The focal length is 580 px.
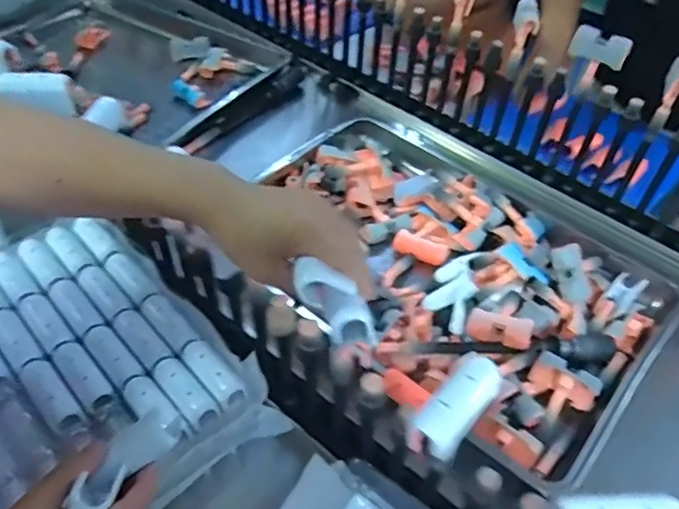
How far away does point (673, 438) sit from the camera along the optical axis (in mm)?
958

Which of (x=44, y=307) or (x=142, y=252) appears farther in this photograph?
(x=142, y=252)

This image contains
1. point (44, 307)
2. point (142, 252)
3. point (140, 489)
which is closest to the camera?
point (140, 489)

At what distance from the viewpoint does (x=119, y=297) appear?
63.1cm

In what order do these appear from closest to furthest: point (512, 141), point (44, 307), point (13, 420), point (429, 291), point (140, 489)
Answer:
point (140, 489) < point (13, 420) < point (44, 307) < point (429, 291) < point (512, 141)

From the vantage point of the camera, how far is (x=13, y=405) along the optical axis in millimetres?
545

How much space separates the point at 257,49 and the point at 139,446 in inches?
37.78

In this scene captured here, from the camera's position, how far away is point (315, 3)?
1.13 m

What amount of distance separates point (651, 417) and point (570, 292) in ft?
1.29

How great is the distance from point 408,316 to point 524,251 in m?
0.19

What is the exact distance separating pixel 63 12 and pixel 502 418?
1169 millimetres

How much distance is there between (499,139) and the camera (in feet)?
3.27

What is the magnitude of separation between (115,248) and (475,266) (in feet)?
1.52

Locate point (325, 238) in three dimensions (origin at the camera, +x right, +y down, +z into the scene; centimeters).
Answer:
(-1.0, -1.2, 42.9)

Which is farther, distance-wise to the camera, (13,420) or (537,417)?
(537,417)

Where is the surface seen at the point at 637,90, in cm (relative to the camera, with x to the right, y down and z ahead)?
(52.2, -28.7, 101.7)

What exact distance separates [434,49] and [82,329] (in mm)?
716

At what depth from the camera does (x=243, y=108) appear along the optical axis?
1.05m

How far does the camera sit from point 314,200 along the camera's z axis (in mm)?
421

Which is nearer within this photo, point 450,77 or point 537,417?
point 537,417

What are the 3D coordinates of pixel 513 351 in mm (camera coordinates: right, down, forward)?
(210, 118, 696)

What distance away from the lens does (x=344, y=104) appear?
3.765ft

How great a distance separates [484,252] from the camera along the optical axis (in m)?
0.82
